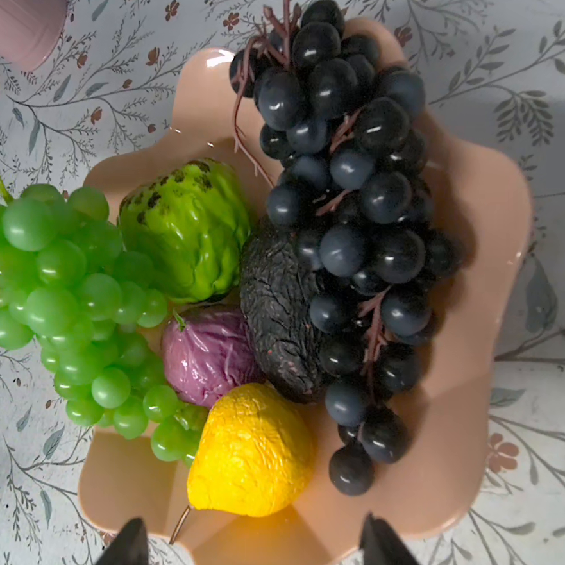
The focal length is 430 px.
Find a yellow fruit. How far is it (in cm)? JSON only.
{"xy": [251, 471], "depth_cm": 17.7}
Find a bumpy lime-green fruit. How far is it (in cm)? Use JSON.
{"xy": [187, 220], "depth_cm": 20.8}
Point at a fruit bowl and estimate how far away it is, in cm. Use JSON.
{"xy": [260, 559], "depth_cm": 18.0}
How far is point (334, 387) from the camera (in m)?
0.171
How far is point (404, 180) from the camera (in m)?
0.148
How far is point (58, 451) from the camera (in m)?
0.338
